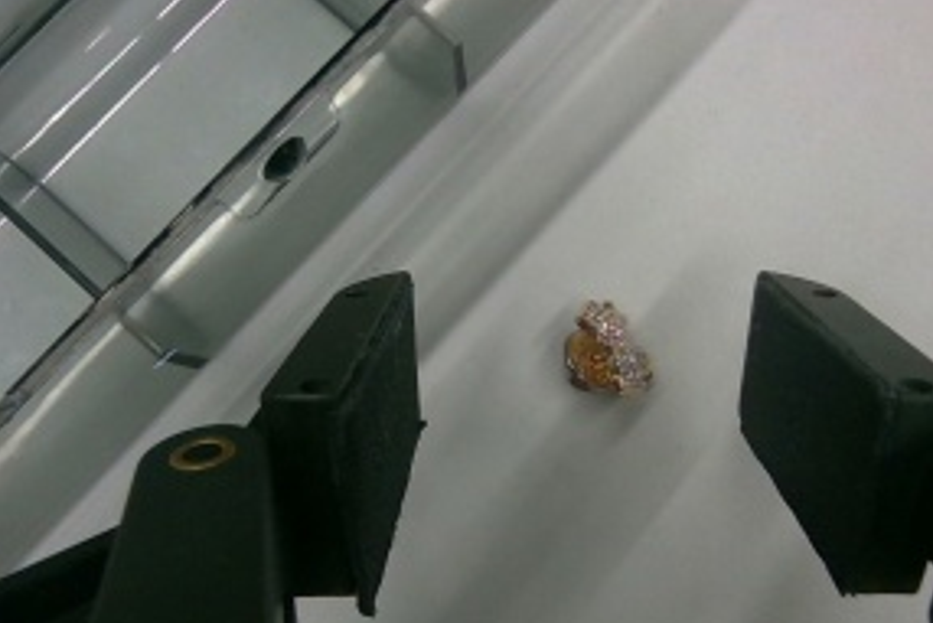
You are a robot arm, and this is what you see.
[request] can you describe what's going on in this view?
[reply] a dark two-jawed gripper is open over a plain white surface, with a small sparkly gold and pinkish item lying between its jaws. some clear plastic with shiny edges runs across the upper left.
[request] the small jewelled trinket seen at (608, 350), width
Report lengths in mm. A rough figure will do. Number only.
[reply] 12
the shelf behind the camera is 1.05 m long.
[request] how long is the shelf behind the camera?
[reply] it's 1.05 m long.
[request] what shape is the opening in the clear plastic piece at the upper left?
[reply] it's a rounded, oval-looking hole.
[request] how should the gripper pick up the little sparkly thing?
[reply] close the jaws slowly and squeeze gently, since it's tiny and could slip or get scratched.
